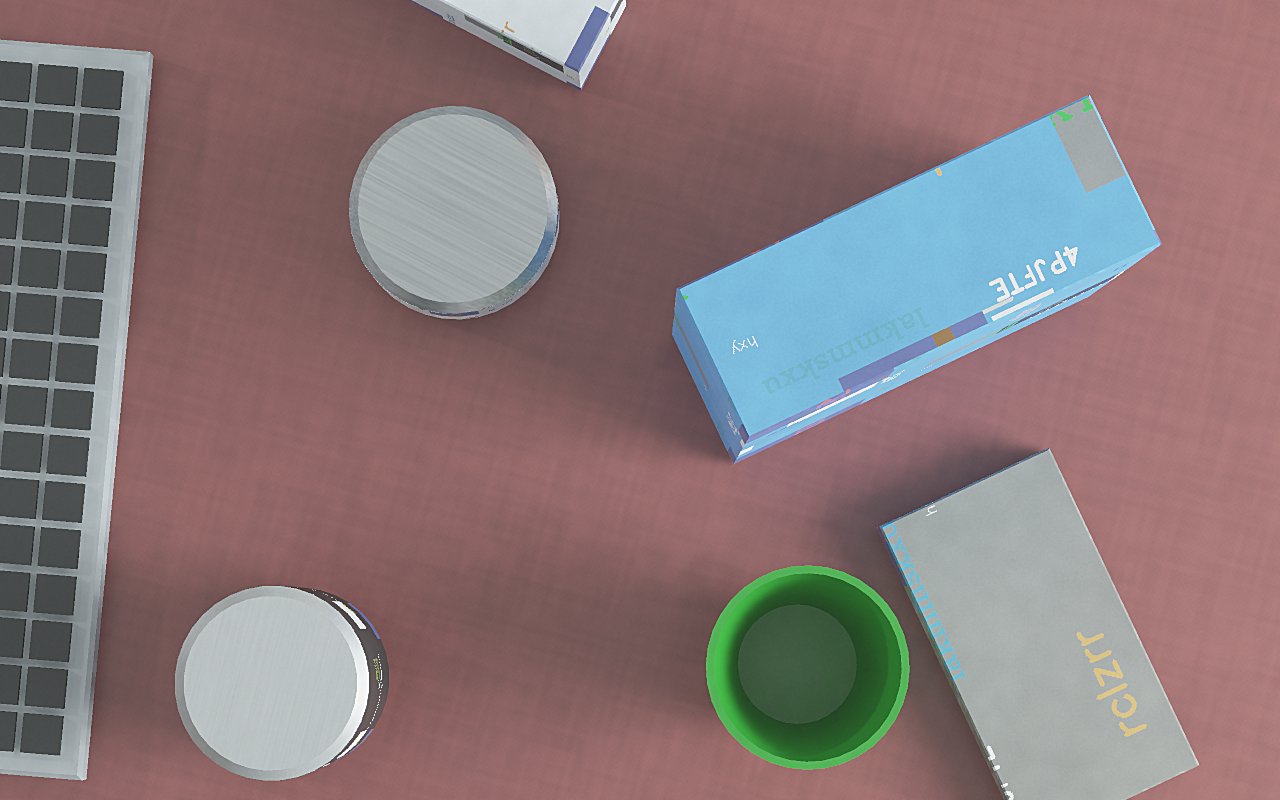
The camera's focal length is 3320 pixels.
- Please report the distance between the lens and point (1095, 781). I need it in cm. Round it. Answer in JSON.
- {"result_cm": 135}
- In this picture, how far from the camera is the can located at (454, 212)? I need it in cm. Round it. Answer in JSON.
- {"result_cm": 135}
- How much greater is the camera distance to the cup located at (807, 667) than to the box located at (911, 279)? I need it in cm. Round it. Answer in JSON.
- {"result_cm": 18}
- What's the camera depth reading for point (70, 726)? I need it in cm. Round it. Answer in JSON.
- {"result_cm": 135}
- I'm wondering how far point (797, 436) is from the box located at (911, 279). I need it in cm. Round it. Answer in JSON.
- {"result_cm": 20}
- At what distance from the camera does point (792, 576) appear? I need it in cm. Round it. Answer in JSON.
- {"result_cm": 129}
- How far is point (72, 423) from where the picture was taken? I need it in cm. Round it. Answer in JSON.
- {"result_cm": 136}
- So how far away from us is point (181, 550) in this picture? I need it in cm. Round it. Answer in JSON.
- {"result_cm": 137}
